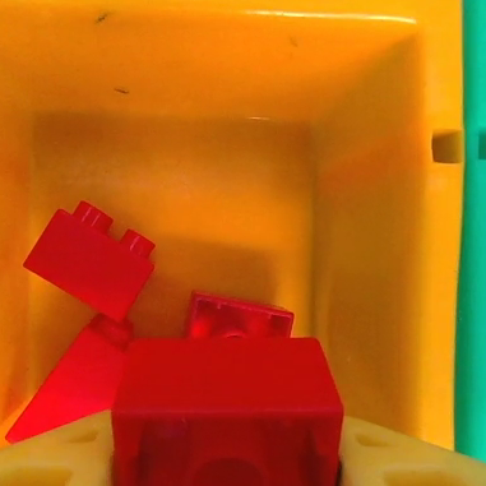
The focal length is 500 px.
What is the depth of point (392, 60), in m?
0.12
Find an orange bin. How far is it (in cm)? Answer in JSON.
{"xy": [264, 123], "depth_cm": 17.7}
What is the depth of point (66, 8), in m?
0.10
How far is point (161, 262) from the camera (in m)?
0.17
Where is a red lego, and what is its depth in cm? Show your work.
Location: (227, 424)
Opposite edges: (115, 447), (337, 447)
Size in the image = 337 - 115 = 222 px
Physical size ≈ 3.1 cm
Distance = focal length × physical size / size in the image = 500 × 3.1 / 222 = 7.0 cm
